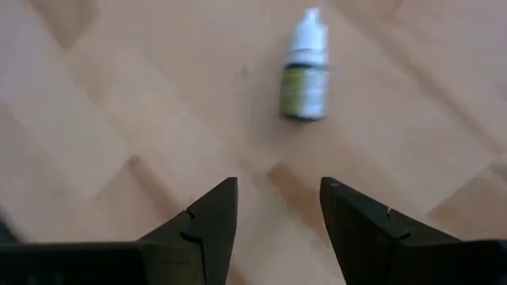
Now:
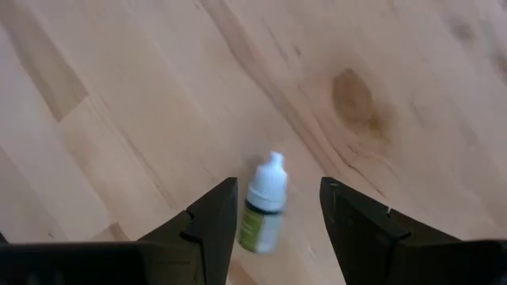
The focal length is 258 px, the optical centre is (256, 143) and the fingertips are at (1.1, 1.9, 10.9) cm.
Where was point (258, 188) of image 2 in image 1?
[295, 44]
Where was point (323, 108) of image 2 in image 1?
out of view
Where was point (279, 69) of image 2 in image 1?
out of view
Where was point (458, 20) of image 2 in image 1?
out of view
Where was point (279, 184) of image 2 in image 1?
[318, 36]
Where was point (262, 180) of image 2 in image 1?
[299, 34]
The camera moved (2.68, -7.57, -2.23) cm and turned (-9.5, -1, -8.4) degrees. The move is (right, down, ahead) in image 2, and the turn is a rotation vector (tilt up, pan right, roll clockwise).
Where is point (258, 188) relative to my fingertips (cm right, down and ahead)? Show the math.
Match in image 1: (295, 44)
Lens distortion: small
Corrected for the turn = (295, 44) rotated by (9.5, 1, 8.4) degrees = (322, -1)
Parallax in y = -1 − 188 = -189 px
Pixels from centre = -1 − 143 = -144 px
Depth = (focal length × move down − pixels from centre × move ahead) ÷ parallax = (258 × (-7.57) − (-144) × (-2.23)) ÷ (-189) = (-1953.06 − 321.12) ÷ (-189) = -2274.18 ÷ (-189) = 12.0 cm
Right of the camera = (x − centre x) × depth ÷ focal length = (258 − 256) × 12.0 ÷ 258 = 0.1 cm
Down from the camera = (y − centre y) × depth ÷ focal length = (188 − 143) × 12.0 ÷ 258 = 2.1 cm
From the fingertips = (right, down, depth) − fingertips = (0.1, 2.1, 12.0) − (1.1, 1.9, 10.9) = (-1.0, 0.2, 1.1) cm
Would closing now pinch that exact spot? maybe
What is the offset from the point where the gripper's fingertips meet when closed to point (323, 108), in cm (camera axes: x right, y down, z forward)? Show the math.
Match in image 1: out of view, so can't triangulate
Depth ≈ 12.0 cm
Right of the camera = (x − centre x) × depth ÷ focal length = (323 − 256) × 12.0 ÷ 258 = 3.1 cm
Down from the camera = (y − centre y) × depth ÷ focal length = (108 − 143) × 12.0 ÷ 258 = -1.6 cm
From the fingertips = (right, down, depth) − fingertips = (3.1, -1.6, 12.0) − (1.1, 1.9, 10.9) = (2.0, -3.5, 1.1) cm
Would closing now pinch that exact spot? no
